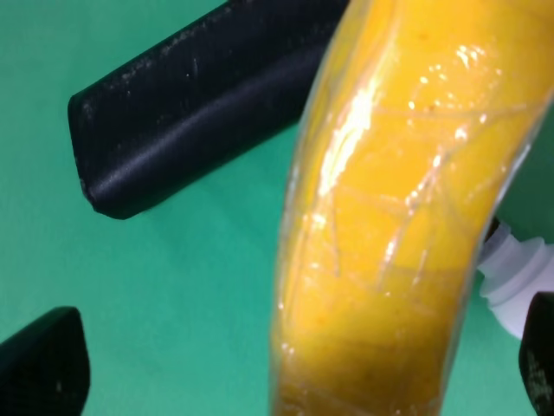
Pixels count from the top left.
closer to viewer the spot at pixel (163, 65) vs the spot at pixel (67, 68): The spot at pixel (163, 65).
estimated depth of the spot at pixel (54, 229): 29.0 cm.
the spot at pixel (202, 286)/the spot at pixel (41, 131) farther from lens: The spot at pixel (41, 131).
